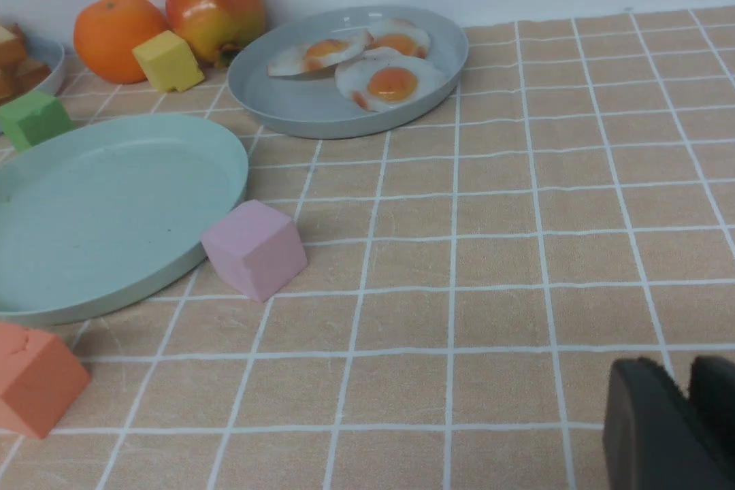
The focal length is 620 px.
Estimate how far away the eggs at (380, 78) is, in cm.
48.1
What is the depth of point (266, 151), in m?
0.434
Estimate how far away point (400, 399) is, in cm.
27.5
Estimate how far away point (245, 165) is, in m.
0.387
